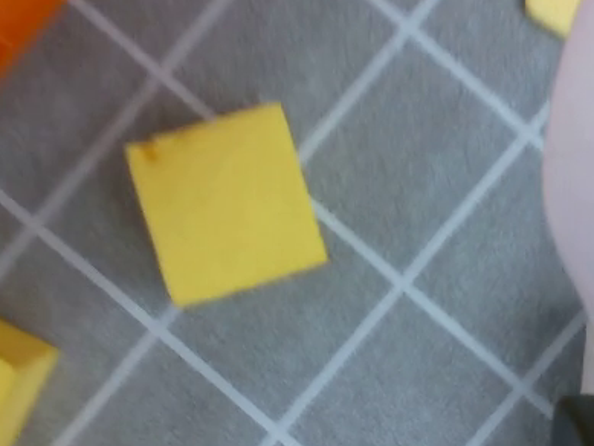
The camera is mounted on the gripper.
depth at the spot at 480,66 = 10.0 in
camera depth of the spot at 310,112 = 10.0 in
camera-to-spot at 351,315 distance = 9.9 in
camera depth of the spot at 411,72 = 10.0 in
